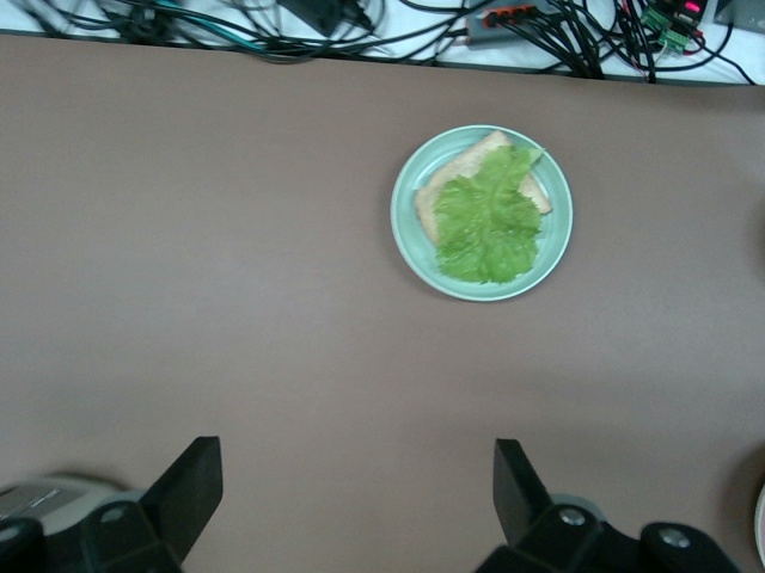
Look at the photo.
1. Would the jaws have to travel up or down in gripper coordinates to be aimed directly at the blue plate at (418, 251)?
up
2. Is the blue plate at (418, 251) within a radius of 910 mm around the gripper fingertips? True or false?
true
